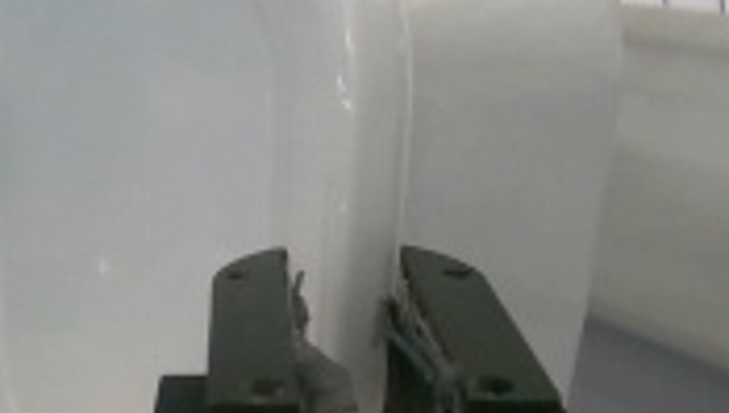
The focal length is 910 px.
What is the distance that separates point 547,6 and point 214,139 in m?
0.056

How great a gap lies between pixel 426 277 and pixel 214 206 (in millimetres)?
47

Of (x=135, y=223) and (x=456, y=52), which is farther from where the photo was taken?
(x=135, y=223)

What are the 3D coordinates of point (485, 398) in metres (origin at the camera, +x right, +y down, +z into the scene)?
(0.009, 0.015, 0.073)

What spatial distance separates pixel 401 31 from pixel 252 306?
0.036 m

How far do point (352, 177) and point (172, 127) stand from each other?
0.048 m

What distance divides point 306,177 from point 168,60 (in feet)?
0.140

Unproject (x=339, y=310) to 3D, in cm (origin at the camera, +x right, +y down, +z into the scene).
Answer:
(-0.3, 1.2, 10.4)

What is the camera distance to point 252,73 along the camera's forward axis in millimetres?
117

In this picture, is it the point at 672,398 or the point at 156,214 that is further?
the point at 672,398

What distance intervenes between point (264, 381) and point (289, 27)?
4.8 centimetres

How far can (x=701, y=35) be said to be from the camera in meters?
0.396

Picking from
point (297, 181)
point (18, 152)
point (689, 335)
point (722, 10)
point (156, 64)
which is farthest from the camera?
point (722, 10)

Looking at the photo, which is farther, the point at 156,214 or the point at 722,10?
the point at 722,10

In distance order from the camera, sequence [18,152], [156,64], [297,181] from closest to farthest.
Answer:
[297,181] → [156,64] → [18,152]

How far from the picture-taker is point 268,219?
121 mm

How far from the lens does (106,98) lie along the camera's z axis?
156mm

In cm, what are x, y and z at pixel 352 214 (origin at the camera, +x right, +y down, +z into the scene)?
(-0.2, 0.1, 10.2)

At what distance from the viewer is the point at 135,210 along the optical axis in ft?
0.507

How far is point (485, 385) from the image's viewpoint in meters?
0.076

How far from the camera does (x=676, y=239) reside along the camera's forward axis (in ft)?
1.066

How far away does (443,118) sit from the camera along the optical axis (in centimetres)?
12.4

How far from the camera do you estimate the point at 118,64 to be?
150 mm
